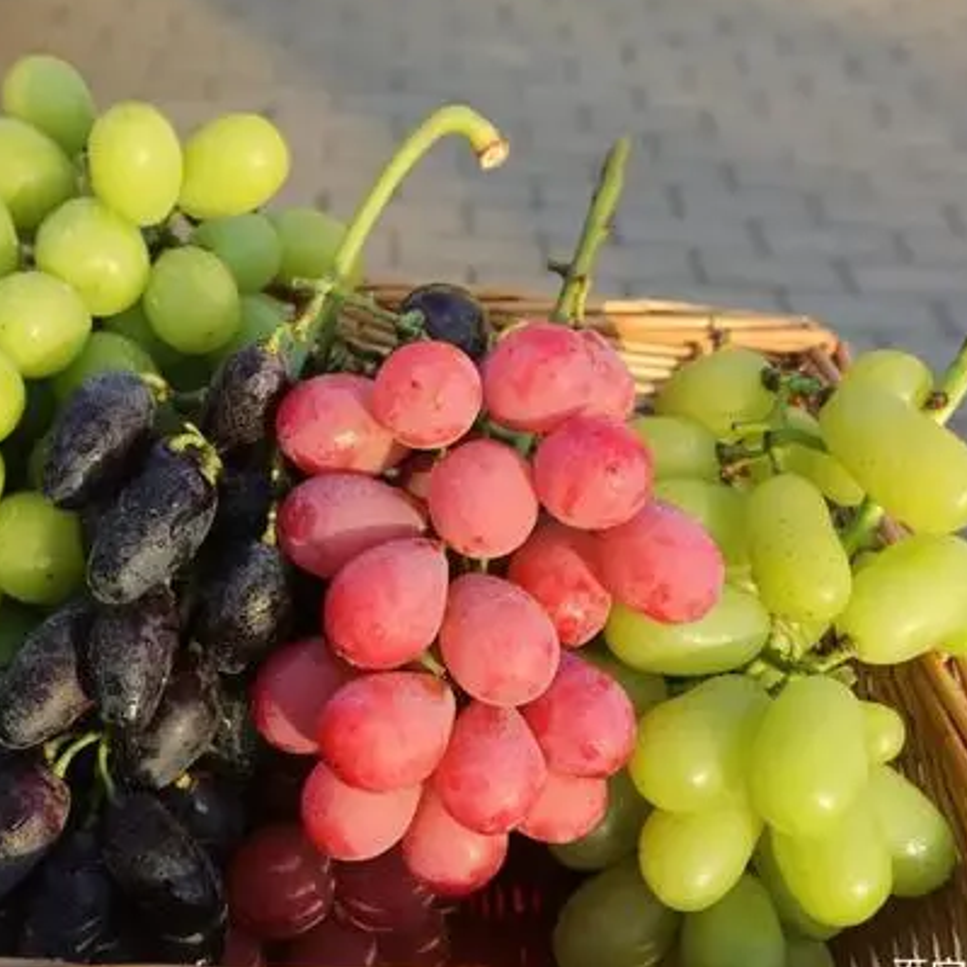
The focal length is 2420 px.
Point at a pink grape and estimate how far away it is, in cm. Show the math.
Pixel: (342, 519)
Endpoints: (277, 531), (418, 505)
Apparent size = √((418 − 277)² + (531 − 505)²) = 143 px
Actual size ≈ 2.6 cm
Distance from the camera = focal length × actual size ÷ apparent size = 2420 × 2.6 ÷ 143 = 44.0 cm
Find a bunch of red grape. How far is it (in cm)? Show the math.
Pixel: (471, 592)
Endpoints: (422, 883), (515, 325)
Apparent size = √((515 − 422)² + (883 − 325)²) = 566 px
Actual size ≈ 10.3 cm
Distance from the camera = focal length × actual size ÷ apparent size = 2420 × 10.3 ÷ 566 = 44.0 cm
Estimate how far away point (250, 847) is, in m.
0.477
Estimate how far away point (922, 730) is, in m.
0.498
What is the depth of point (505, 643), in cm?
42.4
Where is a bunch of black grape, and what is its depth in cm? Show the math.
Pixel: (115, 699)
Endpoints: (23, 951), (245, 350)
Apparent size = √((245 − 23)² + (951 − 350)²) = 641 px
Actual size ≈ 11.9 cm
Distance from the camera = focal length × actual size ÷ apparent size = 2420 × 11.9 ÷ 641 = 44.9 cm
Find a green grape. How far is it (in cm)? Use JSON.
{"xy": [905, 459], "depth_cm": 46.6}
